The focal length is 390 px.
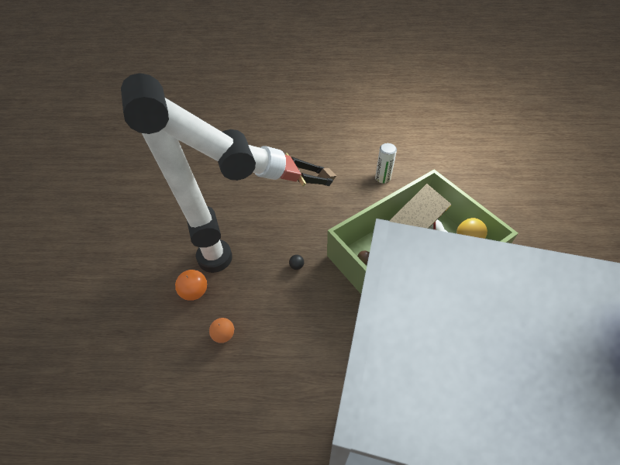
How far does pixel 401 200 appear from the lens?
1152 millimetres

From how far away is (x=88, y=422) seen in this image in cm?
86.3

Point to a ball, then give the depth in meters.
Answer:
[296,262], 1.069 meters

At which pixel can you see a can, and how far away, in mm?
[385, 163], 1229 mm

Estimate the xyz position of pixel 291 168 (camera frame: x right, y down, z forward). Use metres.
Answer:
(-0.045, -0.151, 0.914)

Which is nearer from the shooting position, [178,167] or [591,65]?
[178,167]

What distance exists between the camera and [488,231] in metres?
1.09

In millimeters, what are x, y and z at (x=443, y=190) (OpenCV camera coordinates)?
(401, -127, 1163)

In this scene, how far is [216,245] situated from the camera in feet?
3.44

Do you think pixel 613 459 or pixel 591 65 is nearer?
pixel 613 459

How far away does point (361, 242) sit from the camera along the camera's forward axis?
1152 mm

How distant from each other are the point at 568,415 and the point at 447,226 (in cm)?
96.8

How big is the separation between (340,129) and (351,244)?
0.55 m

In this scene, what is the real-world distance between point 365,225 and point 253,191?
406mm

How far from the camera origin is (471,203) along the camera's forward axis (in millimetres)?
1092

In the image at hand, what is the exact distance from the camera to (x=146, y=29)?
2.02 metres

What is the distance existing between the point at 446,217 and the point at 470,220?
0.20 metres

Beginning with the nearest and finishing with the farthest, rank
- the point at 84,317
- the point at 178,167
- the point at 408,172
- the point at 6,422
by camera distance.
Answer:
1. the point at 178,167
2. the point at 6,422
3. the point at 84,317
4. the point at 408,172

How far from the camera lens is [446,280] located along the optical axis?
0.32 metres
